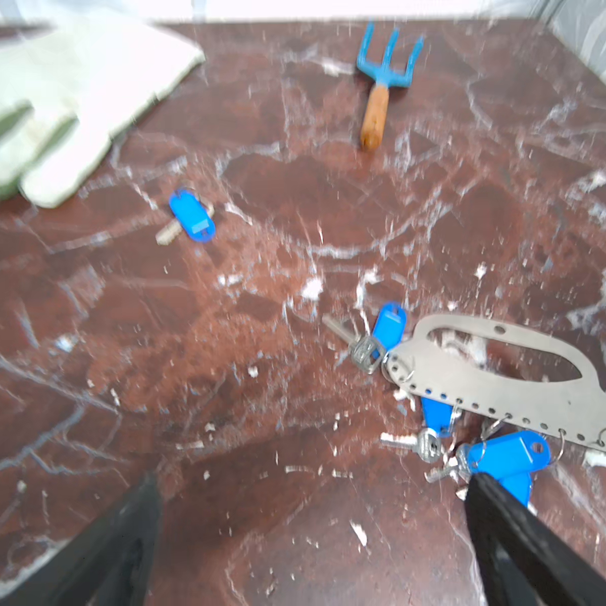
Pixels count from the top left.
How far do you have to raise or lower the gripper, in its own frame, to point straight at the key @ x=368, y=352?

down by 6.0 centimetres

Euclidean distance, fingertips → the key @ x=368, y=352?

16.7 centimetres

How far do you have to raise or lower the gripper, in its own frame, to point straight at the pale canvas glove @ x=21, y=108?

up by 9.5 centimetres

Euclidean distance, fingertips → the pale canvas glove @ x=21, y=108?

36.5 centimetres

